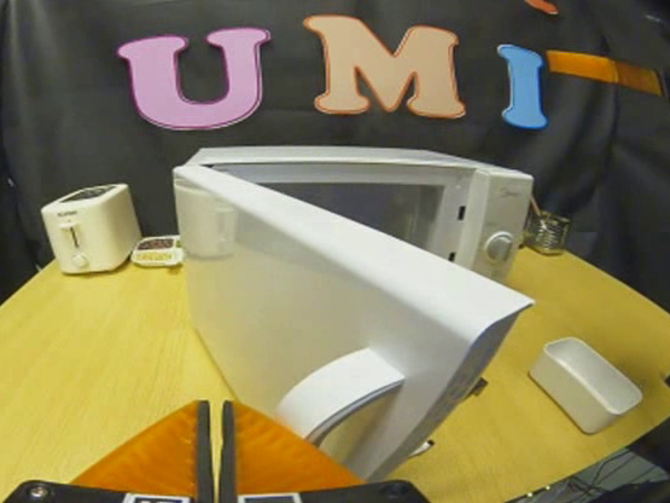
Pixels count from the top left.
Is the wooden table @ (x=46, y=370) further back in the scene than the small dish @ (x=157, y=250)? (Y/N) N
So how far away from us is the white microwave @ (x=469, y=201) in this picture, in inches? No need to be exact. 17 inches
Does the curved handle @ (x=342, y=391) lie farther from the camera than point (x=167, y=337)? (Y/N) N
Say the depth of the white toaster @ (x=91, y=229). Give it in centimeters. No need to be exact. 52 centimeters
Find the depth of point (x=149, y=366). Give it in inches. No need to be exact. 14 inches
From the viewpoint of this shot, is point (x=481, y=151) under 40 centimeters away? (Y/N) N
